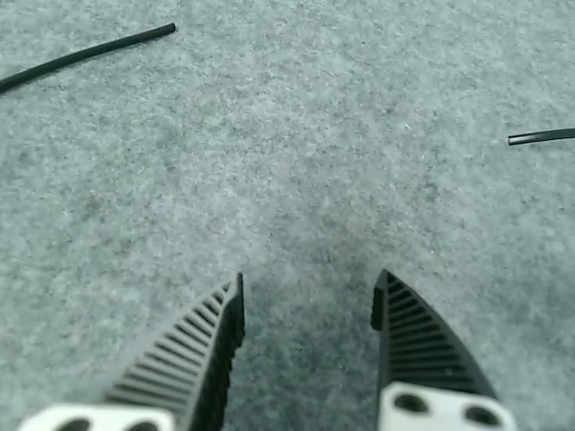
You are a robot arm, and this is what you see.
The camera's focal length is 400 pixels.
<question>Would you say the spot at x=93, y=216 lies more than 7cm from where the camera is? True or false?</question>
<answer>True.</answer>
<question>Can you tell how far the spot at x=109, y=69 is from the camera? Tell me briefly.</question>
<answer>I'd say 19.5cm.</answer>
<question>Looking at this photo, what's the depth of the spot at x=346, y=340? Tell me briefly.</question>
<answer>16.7cm or so.</answer>
